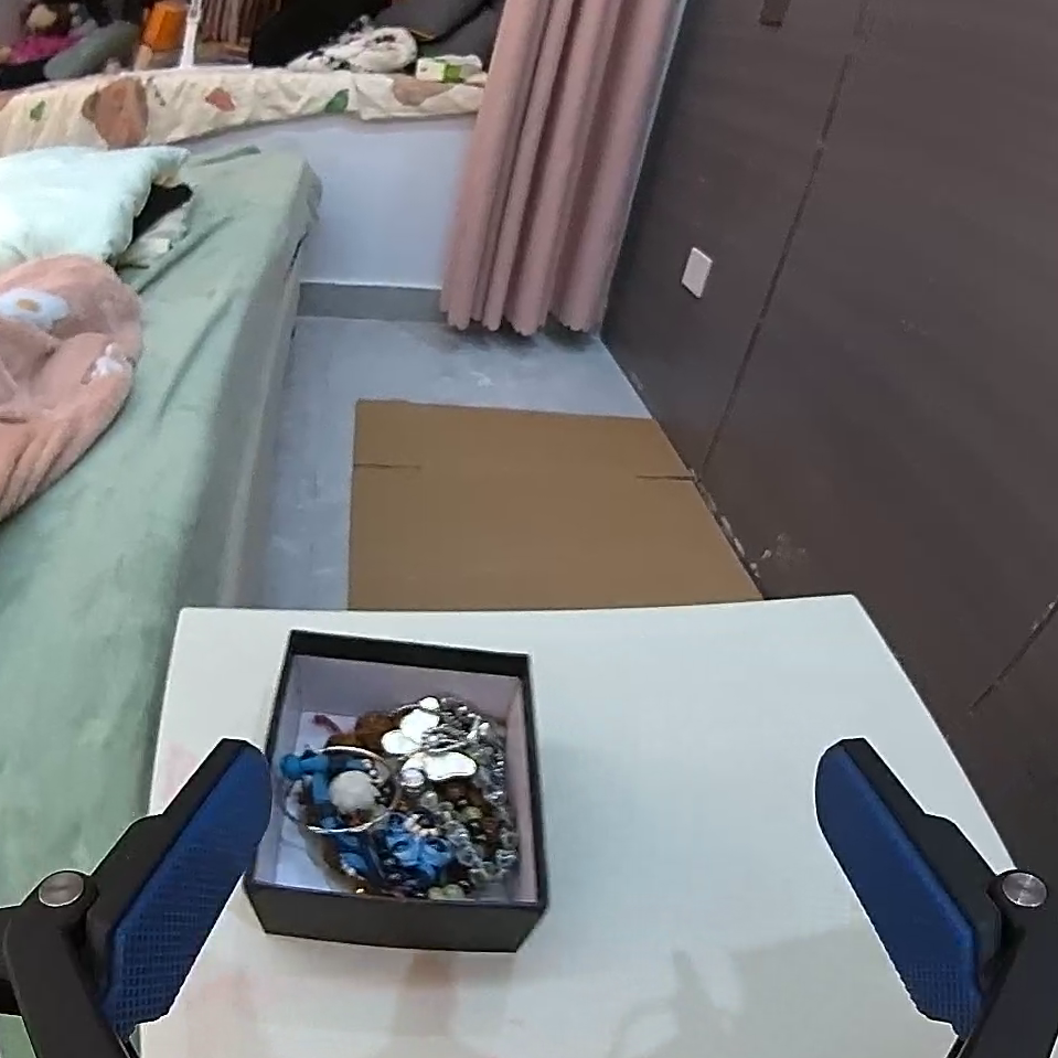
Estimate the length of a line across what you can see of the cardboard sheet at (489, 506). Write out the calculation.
Actual size ≈ 66.7 cm
Endpoints: (352, 505), (709, 510)
Size in the image = √((709 − 352)² + (510 − 505)²) = 357 px
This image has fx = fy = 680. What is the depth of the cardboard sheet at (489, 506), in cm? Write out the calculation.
Depth = focal length × actual size ÷ size in the image = 680 × 66.7 ÷ 357 = 127.0 cm
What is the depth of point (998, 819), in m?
0.62
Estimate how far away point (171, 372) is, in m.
0.53
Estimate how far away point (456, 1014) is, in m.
0.22
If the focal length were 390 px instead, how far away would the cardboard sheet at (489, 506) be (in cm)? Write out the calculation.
Depth = focal length × actual size ÷ size in the image = 390 × 66.7 ÷ 357 = 72.9 cm
